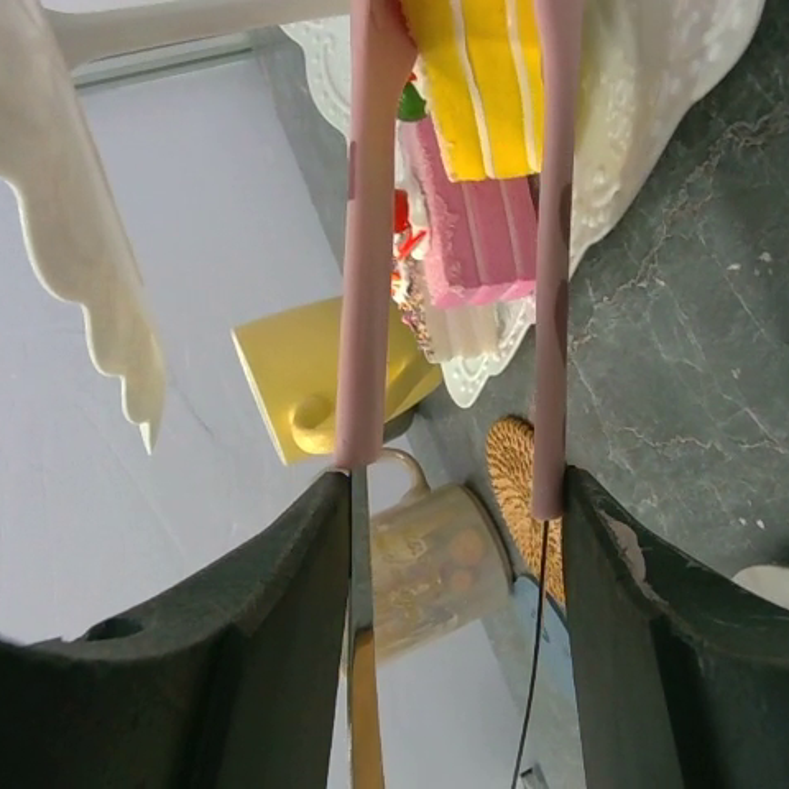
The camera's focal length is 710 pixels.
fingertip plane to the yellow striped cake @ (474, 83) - 3.0 inches
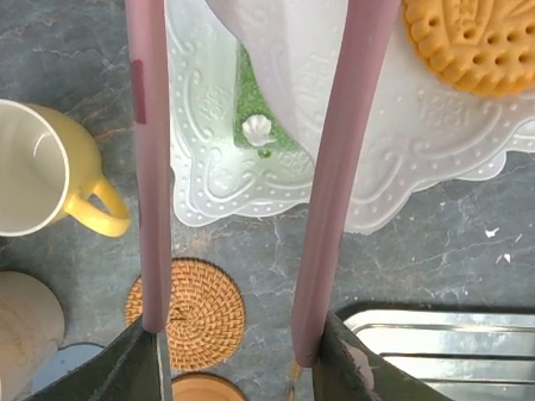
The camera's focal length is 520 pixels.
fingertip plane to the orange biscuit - 1.8 inches
